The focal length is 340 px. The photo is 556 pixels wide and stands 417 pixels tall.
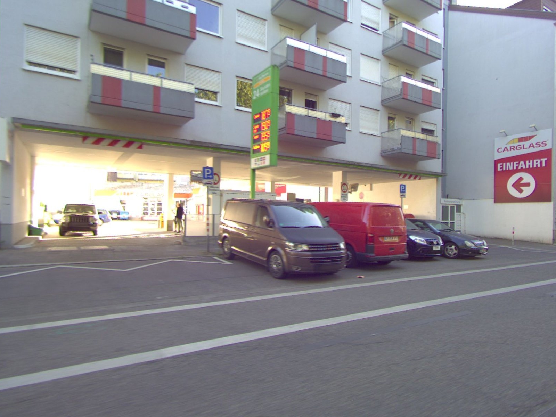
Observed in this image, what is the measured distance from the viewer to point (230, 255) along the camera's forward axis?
430 inches

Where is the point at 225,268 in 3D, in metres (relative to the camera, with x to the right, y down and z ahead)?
(-1.37, 1.51, 8.85)

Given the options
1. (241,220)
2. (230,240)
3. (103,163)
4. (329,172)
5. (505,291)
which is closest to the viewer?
(505,291)

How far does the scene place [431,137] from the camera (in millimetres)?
20528

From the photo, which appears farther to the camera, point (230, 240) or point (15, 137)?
point (15, 137)

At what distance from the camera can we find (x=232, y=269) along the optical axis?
8.77 m

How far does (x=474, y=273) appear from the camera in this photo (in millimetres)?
9149

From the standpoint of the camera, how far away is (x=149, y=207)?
172ft

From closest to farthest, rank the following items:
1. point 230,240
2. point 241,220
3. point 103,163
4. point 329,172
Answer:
point 241,220 < point 230,240 < point 103,163 < point 329,172

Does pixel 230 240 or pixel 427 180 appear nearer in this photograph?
pixel 230 240

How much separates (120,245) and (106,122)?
4.32 metres

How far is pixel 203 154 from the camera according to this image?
50.5 feet

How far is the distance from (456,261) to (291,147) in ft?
28.2

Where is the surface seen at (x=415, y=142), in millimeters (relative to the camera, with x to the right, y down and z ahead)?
(7667, -3533, 19409)

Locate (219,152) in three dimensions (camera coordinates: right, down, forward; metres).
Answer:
(-2.60, -2.37, 15.00)

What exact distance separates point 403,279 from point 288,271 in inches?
110

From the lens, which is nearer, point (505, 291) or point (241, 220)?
point (505, 291)

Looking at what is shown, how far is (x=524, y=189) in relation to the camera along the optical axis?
69.2 ft

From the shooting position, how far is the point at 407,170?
21024 mm

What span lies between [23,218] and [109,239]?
369 centimetres

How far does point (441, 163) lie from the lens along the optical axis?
2531cm

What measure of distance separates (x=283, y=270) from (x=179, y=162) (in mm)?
11943

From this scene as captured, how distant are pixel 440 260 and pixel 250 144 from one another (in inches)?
349
